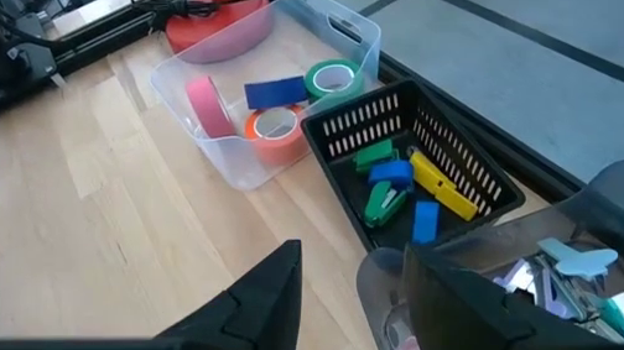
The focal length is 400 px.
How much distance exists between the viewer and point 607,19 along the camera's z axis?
1.678 m

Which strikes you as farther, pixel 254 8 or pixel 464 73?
pixel 464 73

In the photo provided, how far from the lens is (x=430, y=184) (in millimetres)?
333

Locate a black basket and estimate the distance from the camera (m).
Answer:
[464, 173], 0.316 m

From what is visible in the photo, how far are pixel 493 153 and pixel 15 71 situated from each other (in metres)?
0.593

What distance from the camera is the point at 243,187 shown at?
385mm

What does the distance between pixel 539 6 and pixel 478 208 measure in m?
1.919

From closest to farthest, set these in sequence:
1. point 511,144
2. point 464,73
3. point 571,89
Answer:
point 511,144 → point 571,89 → point 464,73

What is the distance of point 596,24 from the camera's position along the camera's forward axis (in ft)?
5.480

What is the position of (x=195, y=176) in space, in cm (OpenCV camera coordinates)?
(-11.8, 0.1, 41.0)

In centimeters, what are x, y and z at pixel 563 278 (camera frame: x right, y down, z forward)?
(16.2, 6.7, 25.3)

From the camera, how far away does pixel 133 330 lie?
1.042ft

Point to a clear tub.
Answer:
[249,155]

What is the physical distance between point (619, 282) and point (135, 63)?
23.02 inches

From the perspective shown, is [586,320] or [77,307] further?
[77,307]

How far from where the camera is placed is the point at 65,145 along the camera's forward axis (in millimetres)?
481

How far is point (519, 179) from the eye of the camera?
1.076 feet

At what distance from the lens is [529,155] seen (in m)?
0.321

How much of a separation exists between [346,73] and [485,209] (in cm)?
19.8
